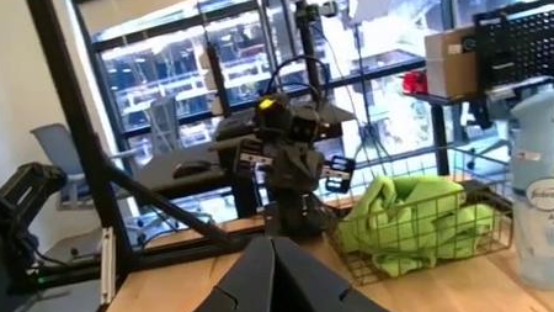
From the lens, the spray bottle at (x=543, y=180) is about 45.1 cm away.
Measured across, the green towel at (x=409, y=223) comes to 16.1 cm.
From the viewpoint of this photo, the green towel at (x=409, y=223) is 58.9 cm away.
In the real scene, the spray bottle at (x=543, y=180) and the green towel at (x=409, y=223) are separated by 17.9 cm, point to point.
